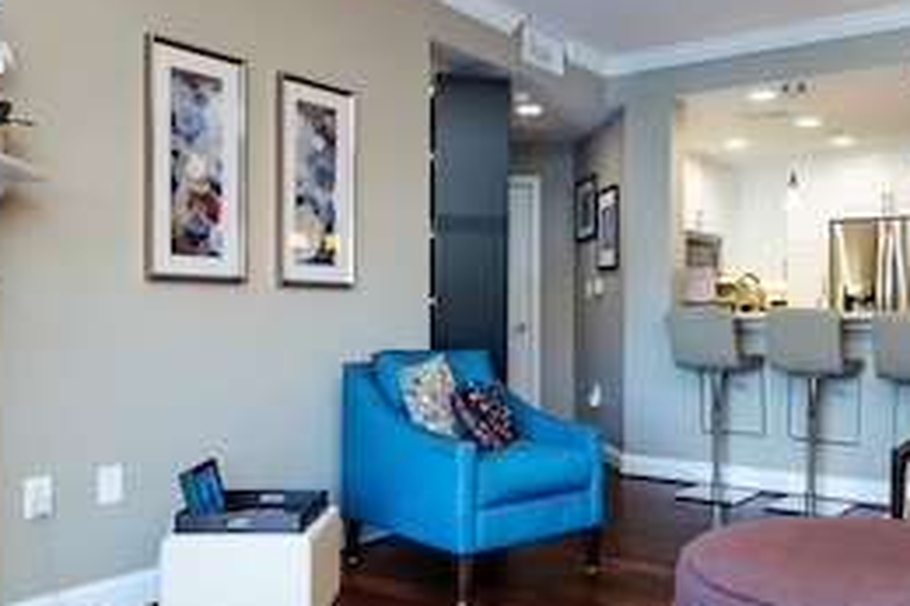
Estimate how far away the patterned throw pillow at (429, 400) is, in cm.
337.1
